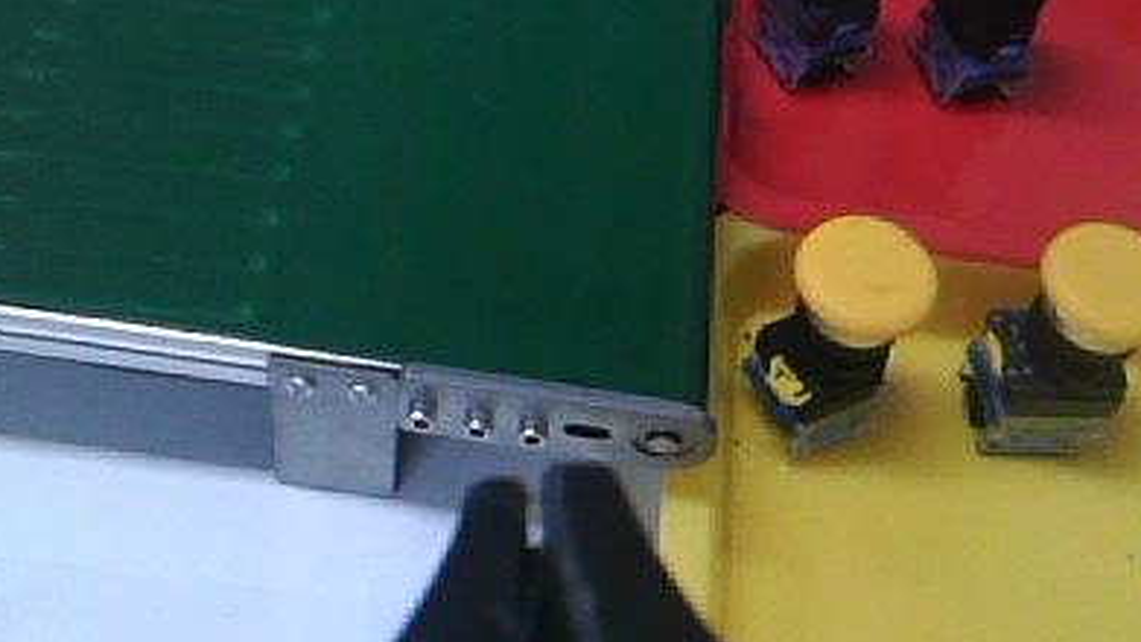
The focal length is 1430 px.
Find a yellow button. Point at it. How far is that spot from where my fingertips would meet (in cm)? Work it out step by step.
Where the fingertips would meet: pixel (571, 588), depth ≈ 11.7 cm
Yellow button: pixel (865, 269), depth ≈ 38.1 cm
Forward = object depth − fingertip depth = 38.1 − 11.7 = 26.4 cm
Right of the fingertips ≈ 8.5 cm
Down from the fingertips ≈ -1.2 cm
Total distance = √(forward² + right² + down²) = √(26.4² + 8.5² + (-1.2)²) = 27.8 cm
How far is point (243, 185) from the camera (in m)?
0.386
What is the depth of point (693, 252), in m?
0.388
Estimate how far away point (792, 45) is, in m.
0.503
